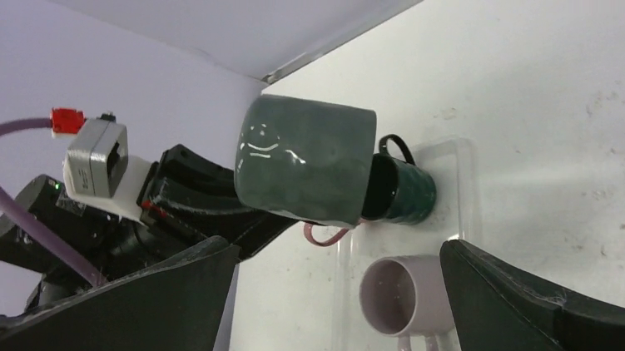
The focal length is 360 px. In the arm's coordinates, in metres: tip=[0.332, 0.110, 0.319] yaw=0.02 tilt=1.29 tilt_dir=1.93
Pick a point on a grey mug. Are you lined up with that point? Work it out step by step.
Grey mug: pixel (305, 170)
Where the gripper would land if lowered vertically: (585, 273)
Offset right in the picture ≈ -0.068 m
Offset up in the picture ≈ 0.057 m
Picture right, in the arm's axes = (cos(yaw), sin(yaw)) = (cos(0.02), sin(0.02)) = (1.000, 0.020)
Picture up, in the arm's axes = (-sin(yaw), cos(yaw)) = (-0.020, 1.000)
Move = offset right * picture right + offset up * picture up = -0.068 * (1.000, 0.020) + 0.057 * (-0.020, 1.000) = (-0.069, 0.056) m
New position = tip + move = (0.332, 0.110) + (-0.069, 0.056) = (0.263, 0.166) m
Distance to move = sqrt((-0.069)^2 + 0.056^2) = 0.089 m
Lined up (within 0.02 m)? 0.089 >= 0.02, so no
